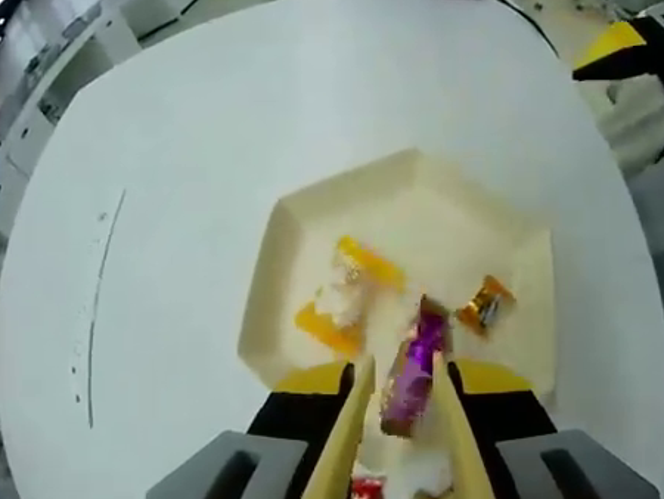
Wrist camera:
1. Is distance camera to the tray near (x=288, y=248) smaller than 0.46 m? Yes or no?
Yes.
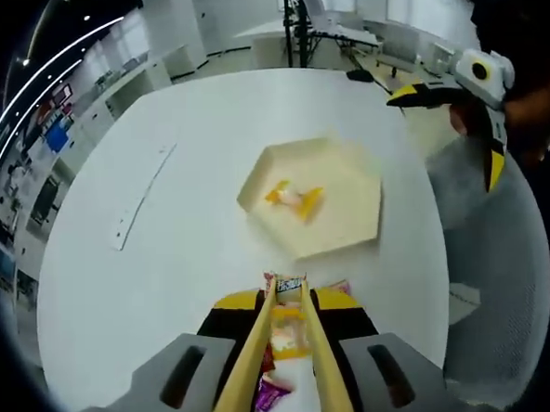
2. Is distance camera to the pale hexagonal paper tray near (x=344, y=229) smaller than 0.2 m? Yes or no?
No.
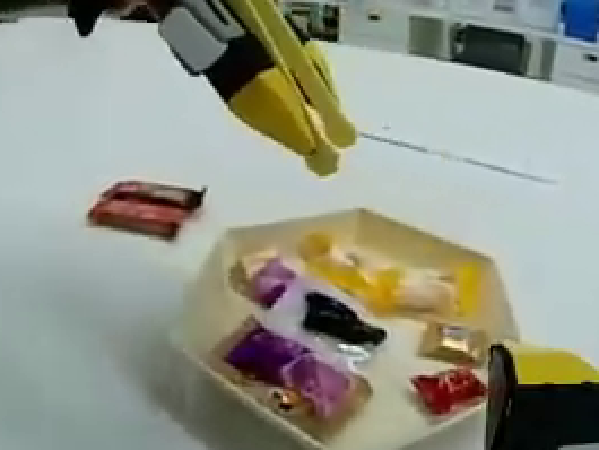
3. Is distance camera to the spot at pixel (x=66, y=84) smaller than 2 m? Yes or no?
Yes.
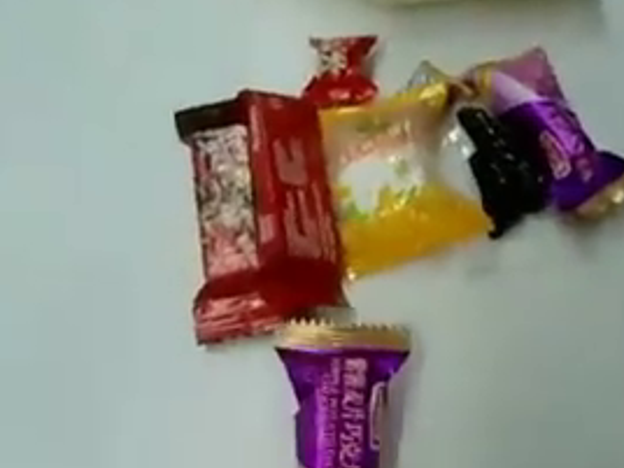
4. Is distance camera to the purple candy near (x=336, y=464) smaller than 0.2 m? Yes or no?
Yes.
